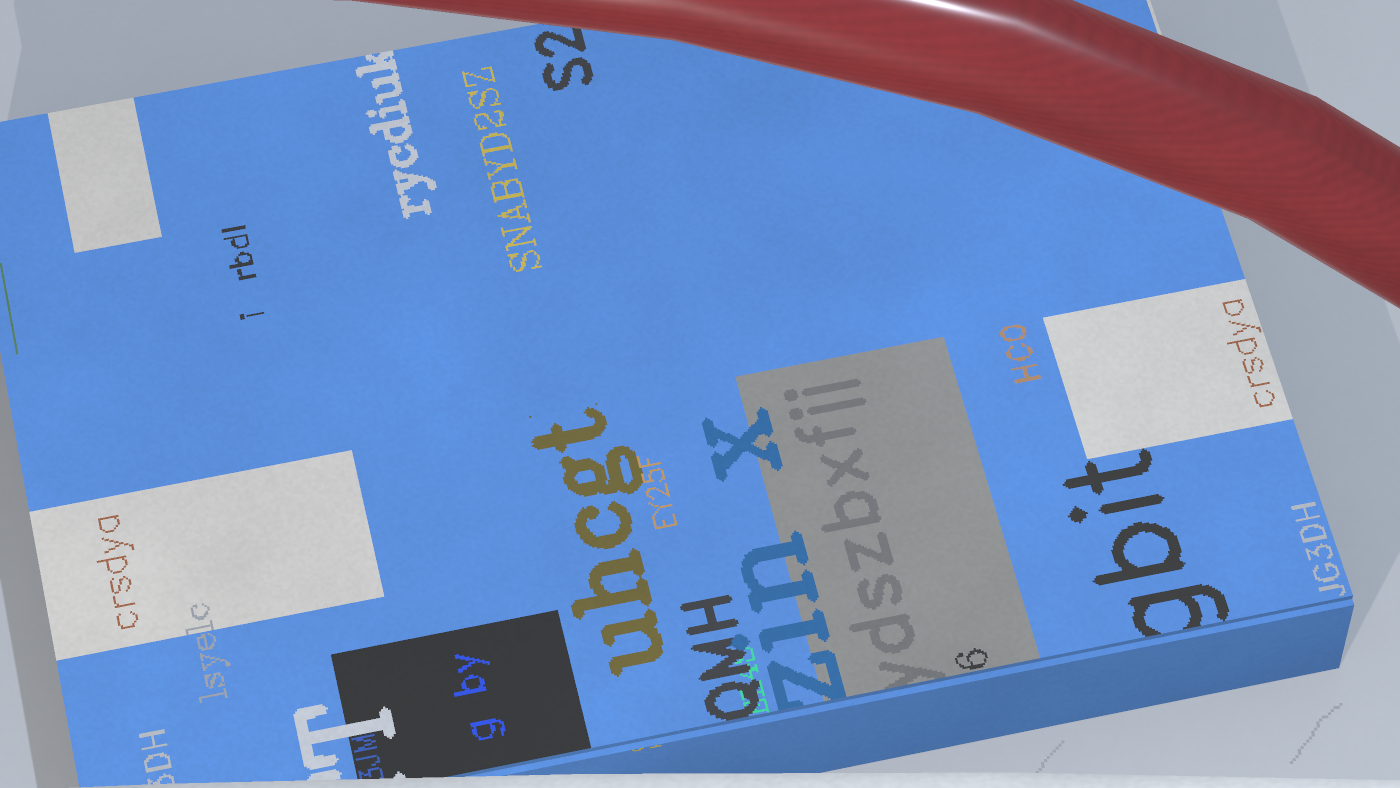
### What's the 3D distance point x=274, y=746 to point x=954, y=433 (mm)? A rough figure will do. Tell me briefly.
Somewhere around 107 millimetres.

### is point x=1113, y=625 closer than 400 millimetres to the camera
nope

### How far does the camera sit from point x=176, y=643 (mm)? A rough figure will do. Tell me briefly.
683 millimetres.

### Check whether the distance from the camera to point x=954, y=433 is below 1000 millimetres.
yep

### is point x=276, y=483 further away than 900 millimetres from cam
nope

